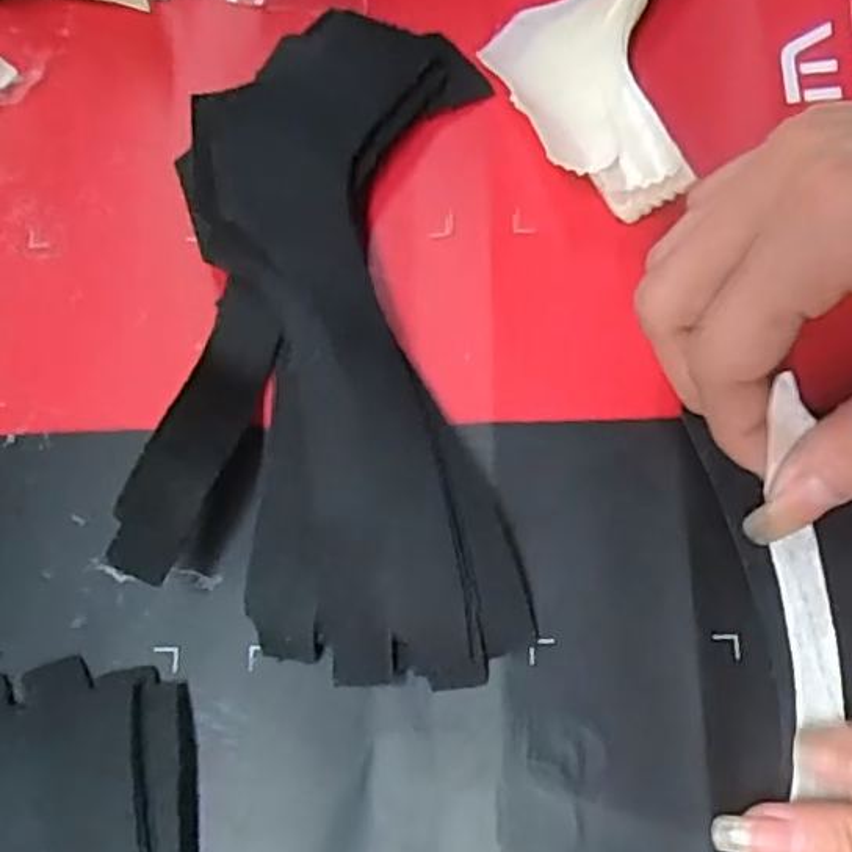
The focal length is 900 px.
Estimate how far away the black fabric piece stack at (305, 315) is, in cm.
24.1
